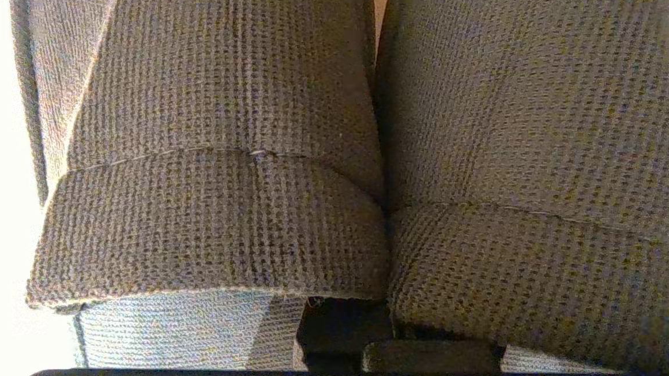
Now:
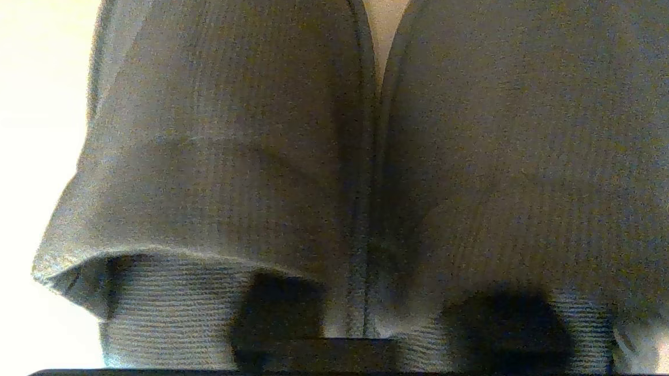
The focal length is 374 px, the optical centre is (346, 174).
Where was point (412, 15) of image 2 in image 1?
out of view
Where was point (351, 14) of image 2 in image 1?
out of view
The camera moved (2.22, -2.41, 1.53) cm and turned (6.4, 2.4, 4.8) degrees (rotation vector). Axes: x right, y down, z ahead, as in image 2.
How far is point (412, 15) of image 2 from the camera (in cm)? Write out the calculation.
Same point in image 1: out of view, so can't triangulate
Depth ≈ 13.8 cm
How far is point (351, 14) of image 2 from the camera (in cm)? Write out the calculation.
Same point in image 1: out of view, so can't triangulate
Depth ≈ 14.1 cm
